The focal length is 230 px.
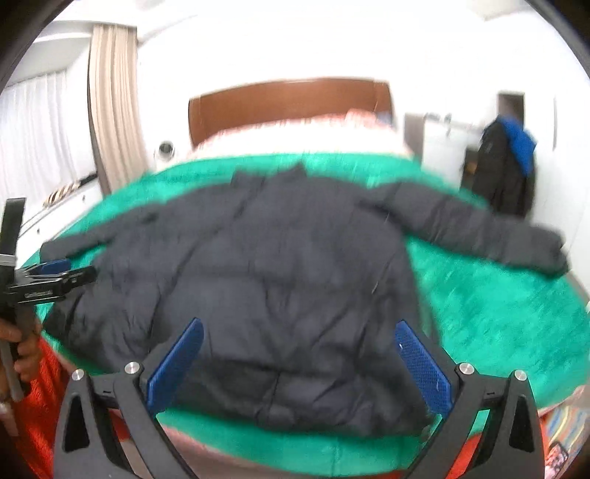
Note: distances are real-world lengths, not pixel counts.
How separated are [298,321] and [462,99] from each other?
8.596 ft

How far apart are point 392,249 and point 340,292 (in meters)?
0.09

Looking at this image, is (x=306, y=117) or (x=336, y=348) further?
(x=306, y=117)

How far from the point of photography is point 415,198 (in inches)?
14.54

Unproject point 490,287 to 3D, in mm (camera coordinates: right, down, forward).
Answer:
(266, 49, 229)

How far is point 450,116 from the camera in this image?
140.8 centimetres

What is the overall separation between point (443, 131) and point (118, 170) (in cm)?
287.8

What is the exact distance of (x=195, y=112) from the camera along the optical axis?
1.66 m

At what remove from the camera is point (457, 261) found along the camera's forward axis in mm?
284

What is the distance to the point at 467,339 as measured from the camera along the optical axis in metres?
0.18

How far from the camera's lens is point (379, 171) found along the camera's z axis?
2.552 feet

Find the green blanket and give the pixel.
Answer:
(498,325)

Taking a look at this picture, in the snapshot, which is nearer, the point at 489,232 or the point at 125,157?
the point at 489,232

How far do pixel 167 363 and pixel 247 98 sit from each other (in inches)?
83.15

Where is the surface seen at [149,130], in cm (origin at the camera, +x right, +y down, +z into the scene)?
(-160.8, -130.2, 178.2)

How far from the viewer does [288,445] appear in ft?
0.44

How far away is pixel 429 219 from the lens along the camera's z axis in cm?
33.4

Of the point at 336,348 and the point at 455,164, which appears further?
the point at 455,164
